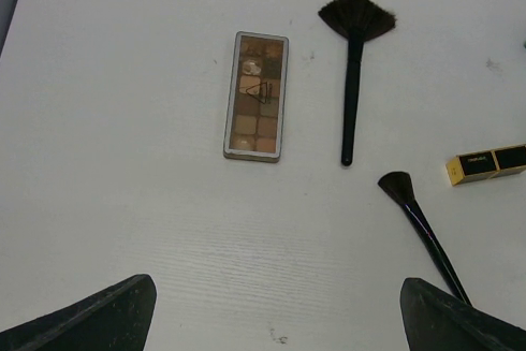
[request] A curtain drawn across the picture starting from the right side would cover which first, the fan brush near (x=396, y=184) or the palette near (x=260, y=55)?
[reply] the fan brush
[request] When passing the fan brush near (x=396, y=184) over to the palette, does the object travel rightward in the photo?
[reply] no
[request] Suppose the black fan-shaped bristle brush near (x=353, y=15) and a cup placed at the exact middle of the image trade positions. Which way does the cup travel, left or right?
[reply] right
